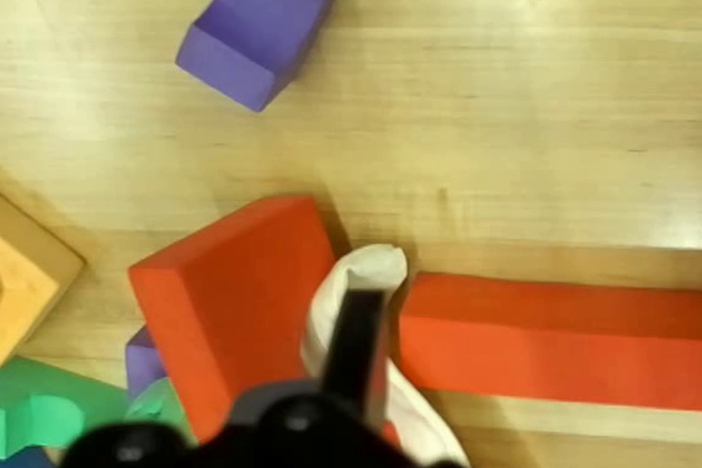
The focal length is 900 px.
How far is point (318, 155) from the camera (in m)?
0.391
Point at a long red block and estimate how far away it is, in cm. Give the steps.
Pixel: (500, 338)
Opposite edges: (576, 400), (584, 286)
Apparent size = sqrt((584 - 576)^2 + (400 - 286)^2) = 114 px
Real size ≈ 4.9 cm
Depth = focal length * real size / apparent size = 900 * 4.9 / 114 = 38.7 cm
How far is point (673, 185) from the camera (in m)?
0.372
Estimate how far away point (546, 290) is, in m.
0.396
